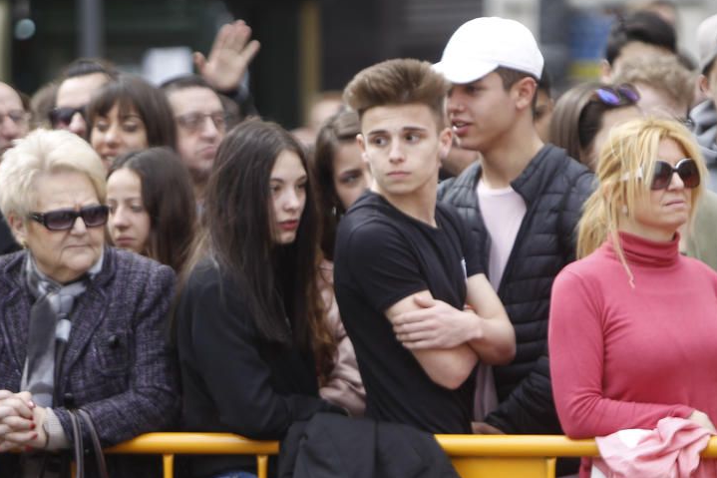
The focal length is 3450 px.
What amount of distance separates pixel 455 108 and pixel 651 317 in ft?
5.08

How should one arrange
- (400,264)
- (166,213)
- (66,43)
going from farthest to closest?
(66,43)
(166,213)
(400,264)

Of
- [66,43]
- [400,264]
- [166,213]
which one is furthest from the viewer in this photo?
[66,43]

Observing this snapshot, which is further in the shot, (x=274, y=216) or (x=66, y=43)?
(x=66, y=43)

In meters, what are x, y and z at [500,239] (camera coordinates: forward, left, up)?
(11.86, -0.49, 0.00)

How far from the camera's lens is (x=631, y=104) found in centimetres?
1331

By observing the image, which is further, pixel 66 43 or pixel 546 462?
pixel 66 43

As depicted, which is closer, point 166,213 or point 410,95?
point 410,95

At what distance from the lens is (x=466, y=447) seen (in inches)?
428

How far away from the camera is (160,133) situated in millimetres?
14939

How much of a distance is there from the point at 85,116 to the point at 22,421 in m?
4.50

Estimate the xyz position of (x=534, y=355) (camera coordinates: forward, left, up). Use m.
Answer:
(11.51, -0.59, -0.39)

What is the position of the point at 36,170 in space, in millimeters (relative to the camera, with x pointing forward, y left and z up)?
(11667, 1088, 232)

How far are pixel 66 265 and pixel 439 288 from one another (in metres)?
1.38

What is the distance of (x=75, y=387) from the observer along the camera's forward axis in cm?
1146

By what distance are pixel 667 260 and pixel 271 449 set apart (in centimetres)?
145

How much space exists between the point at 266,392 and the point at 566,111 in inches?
107

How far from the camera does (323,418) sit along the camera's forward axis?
11.0 meters

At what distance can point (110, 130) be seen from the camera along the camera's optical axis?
48.9ft

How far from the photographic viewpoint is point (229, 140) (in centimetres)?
1167

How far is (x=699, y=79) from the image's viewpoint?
51.0 ft

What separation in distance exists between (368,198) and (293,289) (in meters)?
0.74

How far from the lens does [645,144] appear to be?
10.9 meters
